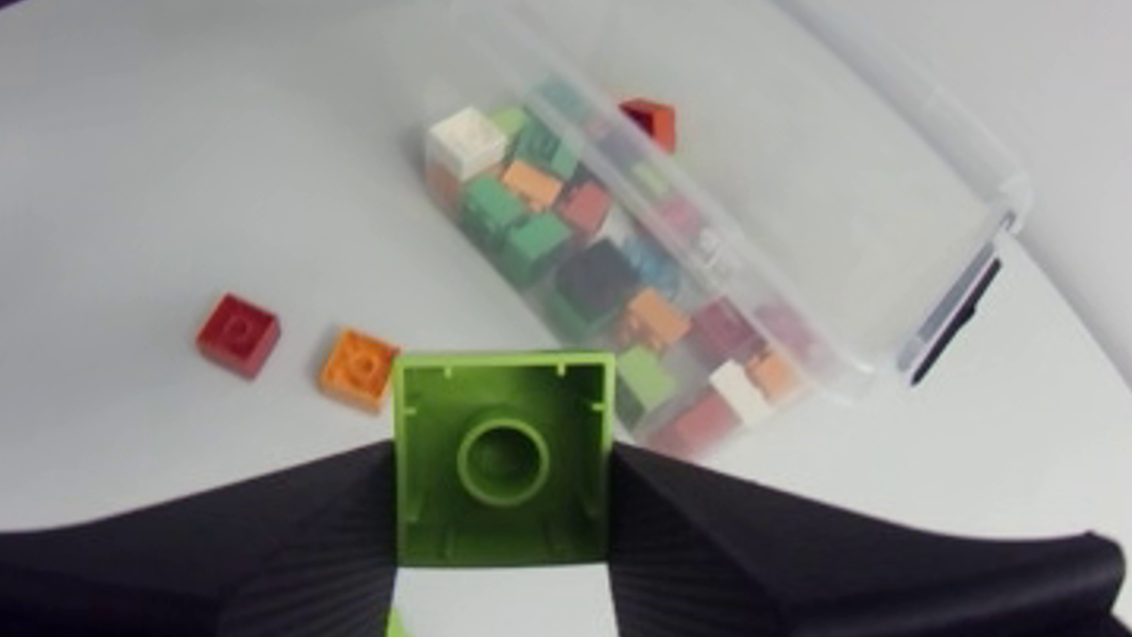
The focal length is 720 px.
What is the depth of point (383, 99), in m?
0.473
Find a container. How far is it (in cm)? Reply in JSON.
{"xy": [789, 301], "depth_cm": 20.6}
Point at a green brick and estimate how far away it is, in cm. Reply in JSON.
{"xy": [502, 414], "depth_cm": 9.7}
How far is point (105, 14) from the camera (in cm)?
48.6
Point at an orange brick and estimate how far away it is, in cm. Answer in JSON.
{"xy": [364, 354], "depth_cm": 34.4}
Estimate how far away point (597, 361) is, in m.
0.099
